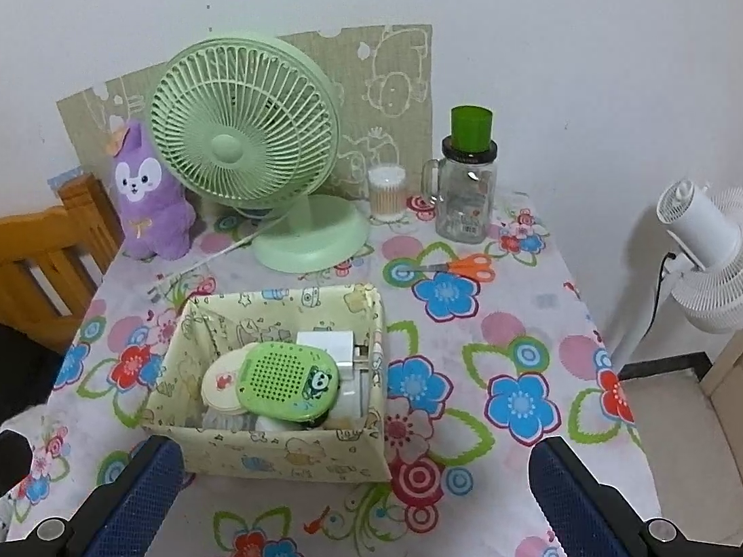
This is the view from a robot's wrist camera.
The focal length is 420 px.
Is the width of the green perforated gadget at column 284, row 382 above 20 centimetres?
no
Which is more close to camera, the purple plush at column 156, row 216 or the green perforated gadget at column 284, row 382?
green perforated gadget
